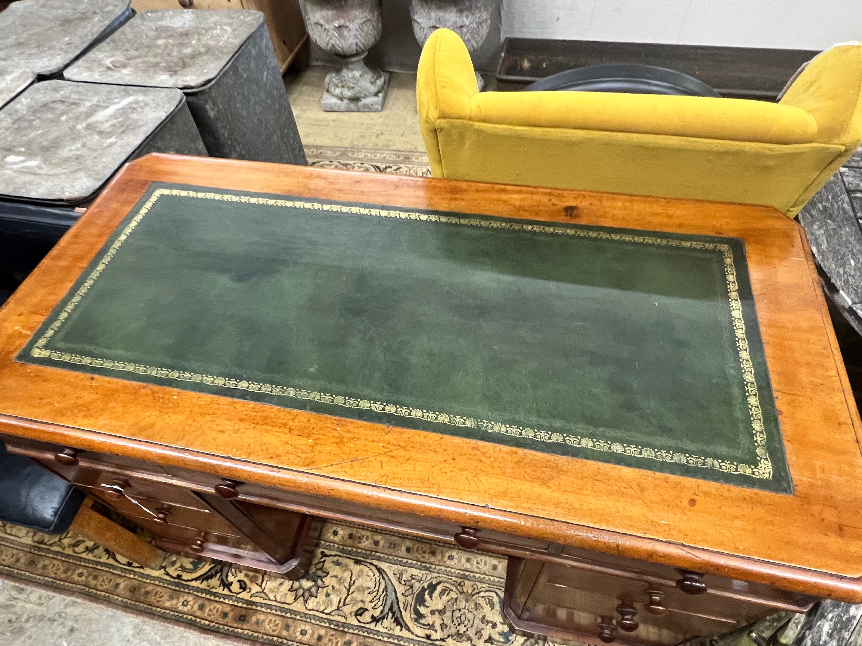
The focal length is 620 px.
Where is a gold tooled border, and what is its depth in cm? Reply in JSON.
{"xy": [444, 416], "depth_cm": 76.0}
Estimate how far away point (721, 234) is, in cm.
91.7
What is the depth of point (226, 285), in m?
0.92
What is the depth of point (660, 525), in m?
0.67
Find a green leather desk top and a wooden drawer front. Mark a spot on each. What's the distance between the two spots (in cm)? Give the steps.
Green leather desk top: pixel (436, 328), depth ≈ 84.7 cm
Wooden drawer front: pixel (669, 580), depth ≈ 73.0 cm
Gap in the image plane ≈ 40.3 cm
Depth gap = 84.7 - 73.0 = 11.7 cm
Straight-line distance = √(gap in the image plane² + depth gap²) = √(40.3² + 11.7²) = 42.0 cm
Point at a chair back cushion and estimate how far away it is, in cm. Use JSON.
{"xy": [650, 115], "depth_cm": 86.3}
